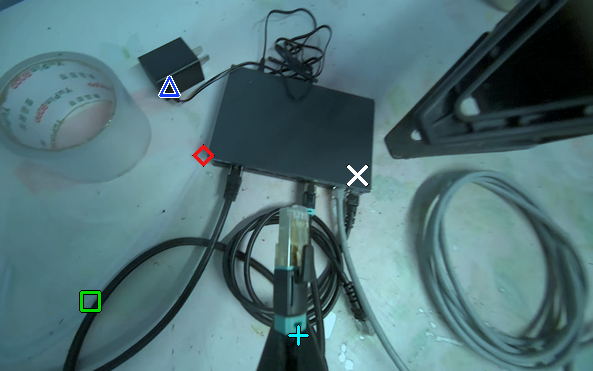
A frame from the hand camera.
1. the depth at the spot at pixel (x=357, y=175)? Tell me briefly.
207mm or so.
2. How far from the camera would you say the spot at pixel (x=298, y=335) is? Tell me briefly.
Maybe 77mm.
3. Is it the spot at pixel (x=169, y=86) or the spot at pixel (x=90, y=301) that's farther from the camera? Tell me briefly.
The spot at pixel (x=169, y=86), I'd say.
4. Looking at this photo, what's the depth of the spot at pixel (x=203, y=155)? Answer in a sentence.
I'd say 216mm.
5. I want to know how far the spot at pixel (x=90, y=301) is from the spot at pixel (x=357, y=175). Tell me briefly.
255mm or so.
